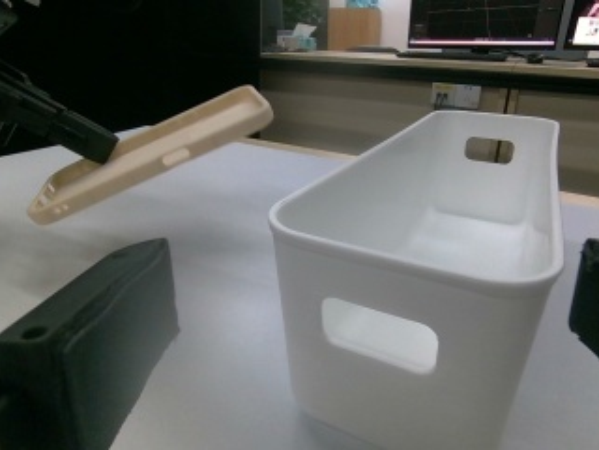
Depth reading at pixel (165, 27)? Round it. 1.5 metres
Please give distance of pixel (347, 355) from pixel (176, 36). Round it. 1.7 metres
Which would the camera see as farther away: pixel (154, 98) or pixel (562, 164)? Pixel (154, 98)
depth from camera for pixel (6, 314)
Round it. 0.3 metres
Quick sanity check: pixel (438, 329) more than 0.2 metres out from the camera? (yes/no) No
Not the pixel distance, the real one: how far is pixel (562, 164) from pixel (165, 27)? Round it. 1.5 metres
